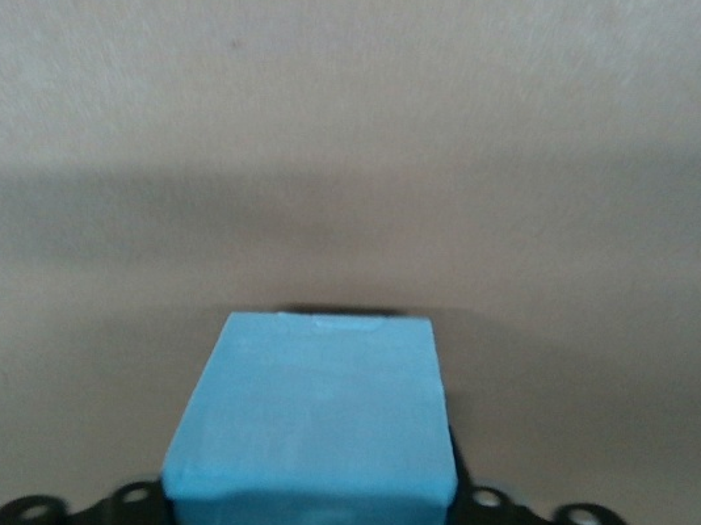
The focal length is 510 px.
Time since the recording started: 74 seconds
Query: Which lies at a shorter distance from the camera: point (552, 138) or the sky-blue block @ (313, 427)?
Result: The sky-blue block @ (313, 427)
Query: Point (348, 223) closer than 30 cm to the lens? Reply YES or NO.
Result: YES
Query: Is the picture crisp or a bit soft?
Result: The picture is a bit soft and grainy, with little fine detail.
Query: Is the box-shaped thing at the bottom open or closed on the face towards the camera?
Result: Closed
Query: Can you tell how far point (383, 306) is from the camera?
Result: 18.2 cm
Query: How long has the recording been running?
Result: 74 seconds
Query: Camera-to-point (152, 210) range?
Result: 17.3 cm
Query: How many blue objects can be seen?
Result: There is one blue object.
